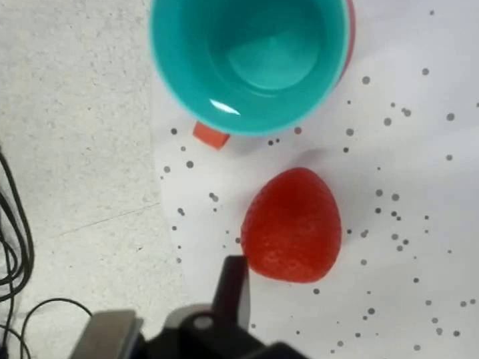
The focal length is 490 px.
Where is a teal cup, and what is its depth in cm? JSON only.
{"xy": [253, 33], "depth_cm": 18.0}
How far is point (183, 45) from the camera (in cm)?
14.0
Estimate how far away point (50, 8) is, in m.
0.729
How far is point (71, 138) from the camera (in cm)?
78.2
